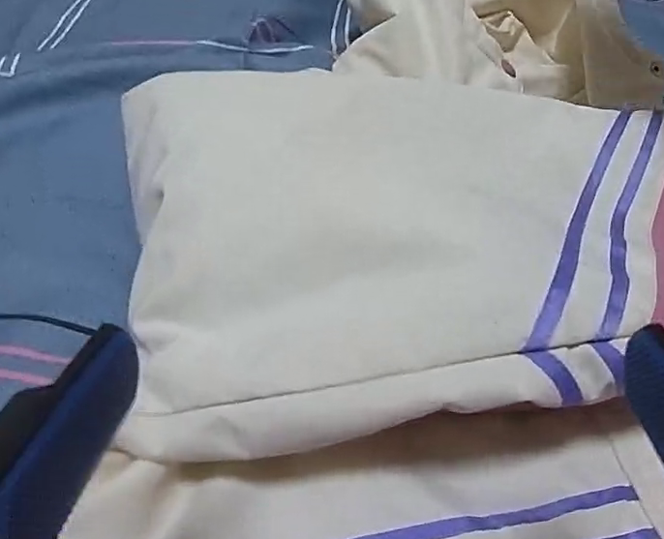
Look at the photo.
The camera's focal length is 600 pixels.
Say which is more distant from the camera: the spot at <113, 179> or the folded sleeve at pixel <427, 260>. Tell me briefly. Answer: the spot at <113, 179>
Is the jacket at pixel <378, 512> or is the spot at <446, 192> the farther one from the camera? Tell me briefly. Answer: It's the spot at <446, 192>.
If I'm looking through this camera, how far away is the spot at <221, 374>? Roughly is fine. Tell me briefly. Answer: The camera is 192 millimetres from the spot at <221, 374>.
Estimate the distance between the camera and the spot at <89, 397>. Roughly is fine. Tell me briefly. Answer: Approximately 96 millimetres.
